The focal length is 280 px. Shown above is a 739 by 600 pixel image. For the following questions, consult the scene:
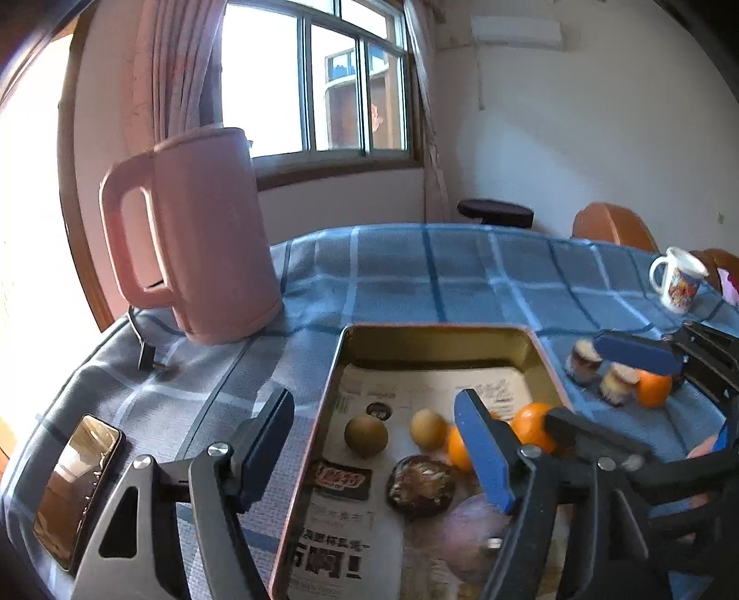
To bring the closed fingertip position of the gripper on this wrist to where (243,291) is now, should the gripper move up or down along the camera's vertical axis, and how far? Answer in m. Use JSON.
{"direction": "up", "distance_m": 0.064}

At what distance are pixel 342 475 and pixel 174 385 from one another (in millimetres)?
188

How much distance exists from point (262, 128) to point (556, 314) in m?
1.335

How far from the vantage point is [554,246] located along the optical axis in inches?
15.07

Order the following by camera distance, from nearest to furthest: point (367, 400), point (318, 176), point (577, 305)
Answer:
1. point (367, 400)
2. point (577, 305)
3. point (318, 176)

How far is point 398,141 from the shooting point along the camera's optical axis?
2001mm

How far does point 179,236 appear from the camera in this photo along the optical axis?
8.81 inches

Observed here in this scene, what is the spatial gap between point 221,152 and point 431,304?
0.285 meters

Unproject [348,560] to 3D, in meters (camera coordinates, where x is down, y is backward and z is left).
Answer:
(0.125, -0.106, 0.012)

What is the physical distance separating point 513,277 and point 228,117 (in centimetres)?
120.2

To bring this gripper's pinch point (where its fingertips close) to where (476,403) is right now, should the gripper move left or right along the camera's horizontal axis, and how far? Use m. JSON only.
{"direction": "right", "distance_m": 0.041}

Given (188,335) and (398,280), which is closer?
(188,335)

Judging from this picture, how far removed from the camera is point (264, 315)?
0.308 metres

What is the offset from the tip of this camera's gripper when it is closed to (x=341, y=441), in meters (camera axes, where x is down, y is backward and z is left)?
(0.046, -0.043, 0.020)

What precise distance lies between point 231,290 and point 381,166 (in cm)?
175.4

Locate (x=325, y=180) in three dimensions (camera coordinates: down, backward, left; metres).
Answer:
(-0.711, -1.328, 0.240)

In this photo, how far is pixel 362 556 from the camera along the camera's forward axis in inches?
4.29

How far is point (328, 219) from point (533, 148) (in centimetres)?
189.4

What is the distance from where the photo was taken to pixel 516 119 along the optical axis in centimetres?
175.2

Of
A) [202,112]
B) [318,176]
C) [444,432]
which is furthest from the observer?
[318,176]

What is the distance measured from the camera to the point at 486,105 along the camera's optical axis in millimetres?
1814

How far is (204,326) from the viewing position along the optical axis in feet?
0.894

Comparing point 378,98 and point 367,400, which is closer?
point 367,400

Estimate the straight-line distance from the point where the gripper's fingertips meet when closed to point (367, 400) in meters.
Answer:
0.083

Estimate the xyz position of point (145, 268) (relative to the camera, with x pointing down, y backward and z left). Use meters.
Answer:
(-0.165, -0.714, 0.753)

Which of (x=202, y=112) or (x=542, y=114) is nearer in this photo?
(x=202, y=112)

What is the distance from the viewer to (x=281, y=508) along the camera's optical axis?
0.134 meters
